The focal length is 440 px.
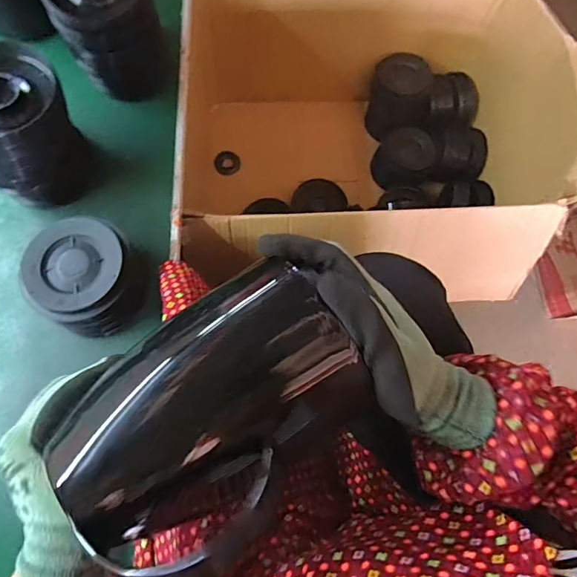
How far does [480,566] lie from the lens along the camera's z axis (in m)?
0.265

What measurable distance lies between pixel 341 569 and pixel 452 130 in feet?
2.988

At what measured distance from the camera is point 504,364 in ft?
1.009

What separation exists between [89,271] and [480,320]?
1187mm

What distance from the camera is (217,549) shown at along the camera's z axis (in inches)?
15.15

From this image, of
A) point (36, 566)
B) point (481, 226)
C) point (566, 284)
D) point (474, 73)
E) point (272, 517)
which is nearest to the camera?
point (36, 566)

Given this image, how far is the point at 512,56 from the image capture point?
2.810 feet

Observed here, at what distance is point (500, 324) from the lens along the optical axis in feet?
4.470

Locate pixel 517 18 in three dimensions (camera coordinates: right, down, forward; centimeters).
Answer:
(41.5, -49.1, 81.2)

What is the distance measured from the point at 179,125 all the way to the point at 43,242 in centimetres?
26.2

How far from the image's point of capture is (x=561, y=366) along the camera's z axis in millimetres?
1396

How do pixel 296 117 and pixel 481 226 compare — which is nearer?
pixel 481 226

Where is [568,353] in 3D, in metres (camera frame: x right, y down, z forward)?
(0.841, 0.195, 1.386)

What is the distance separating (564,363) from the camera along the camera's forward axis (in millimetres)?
1395

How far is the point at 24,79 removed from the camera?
18.12 inches

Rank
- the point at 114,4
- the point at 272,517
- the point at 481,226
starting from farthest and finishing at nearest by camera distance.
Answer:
1. the point at 481,226
2. the point at 114,4
3. the point at 272,517

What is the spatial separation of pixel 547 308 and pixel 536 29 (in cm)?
87.0

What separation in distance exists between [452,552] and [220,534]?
0.202m

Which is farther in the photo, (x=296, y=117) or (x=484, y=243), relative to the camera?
(x=296, y=117)

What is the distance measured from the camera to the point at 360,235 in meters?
0.672

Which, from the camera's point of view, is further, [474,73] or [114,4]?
[474,73]

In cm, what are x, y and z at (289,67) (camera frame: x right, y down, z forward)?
(0.0, -50.3, 99.4)

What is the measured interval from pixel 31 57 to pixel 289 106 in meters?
0.670
